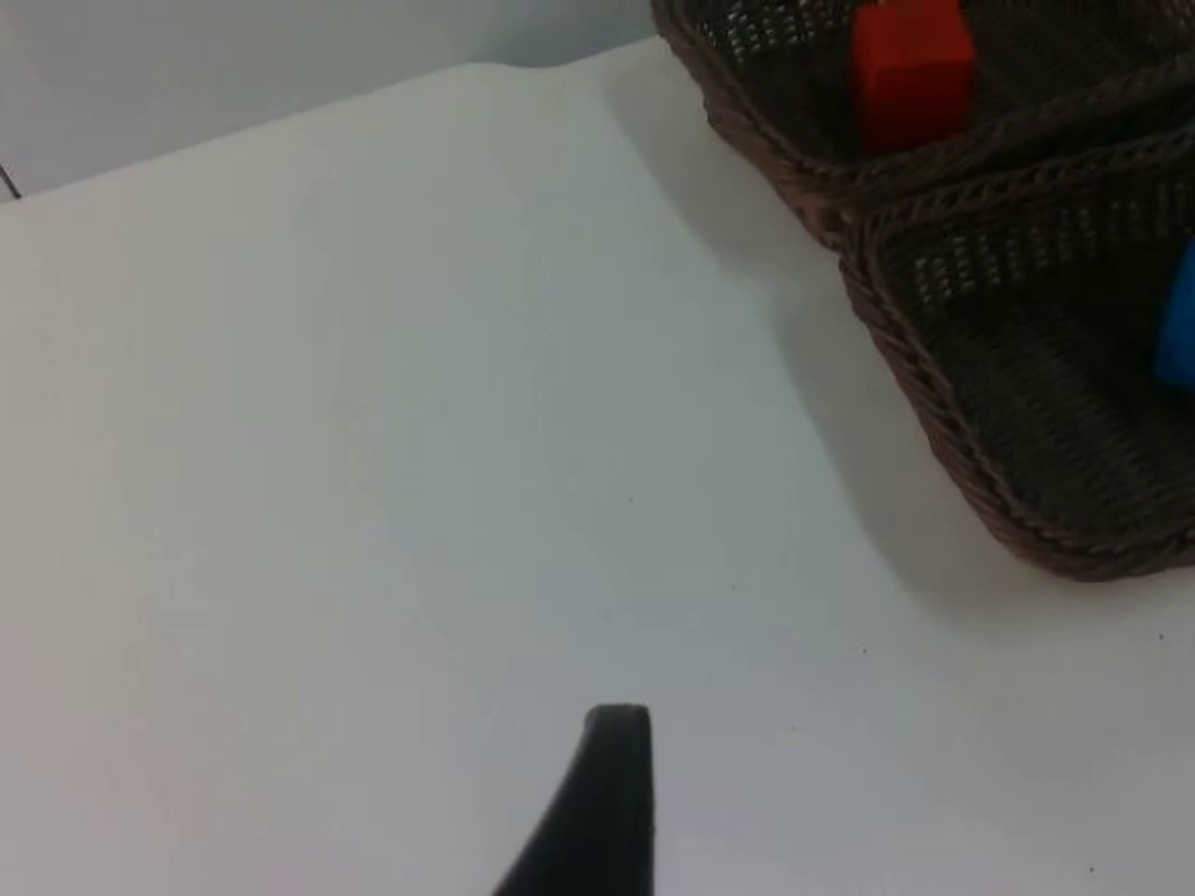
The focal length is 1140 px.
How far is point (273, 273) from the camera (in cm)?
60.0
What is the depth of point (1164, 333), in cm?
48.9
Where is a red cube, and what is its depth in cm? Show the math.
Position in the image: (913, 71)
Edges: (854, 76), (973, 76)
Apparent size = 973 - 854 = 119 px
Actual size ≈ 5.5 cm
Depth = focal length · actual size / apparent size = 1140 · 5.5 / 119 = 52.7 cm
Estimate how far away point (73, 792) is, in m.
0.441
